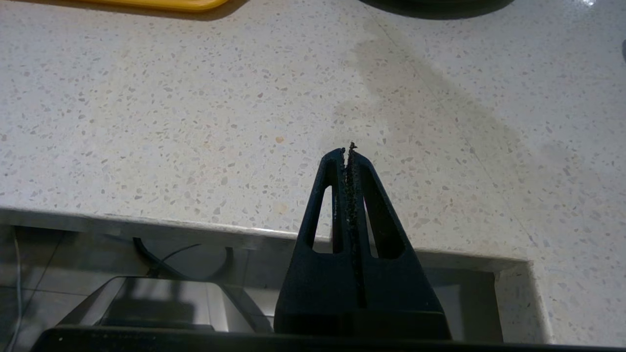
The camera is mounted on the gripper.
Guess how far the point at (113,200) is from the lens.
approximately 17.7 cm
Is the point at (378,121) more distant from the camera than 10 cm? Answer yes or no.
yes
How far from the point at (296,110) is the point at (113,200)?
approximately 12.2 cm
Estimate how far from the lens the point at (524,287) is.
approximately 16.8 cm
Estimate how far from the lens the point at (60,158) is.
approximately 18.8 cm
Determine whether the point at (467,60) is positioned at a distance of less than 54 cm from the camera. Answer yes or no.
yes
